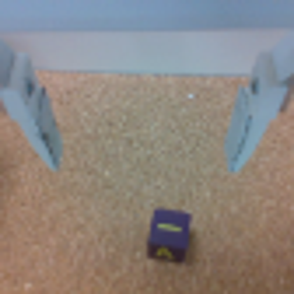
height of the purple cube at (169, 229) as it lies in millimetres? About 36 mm.
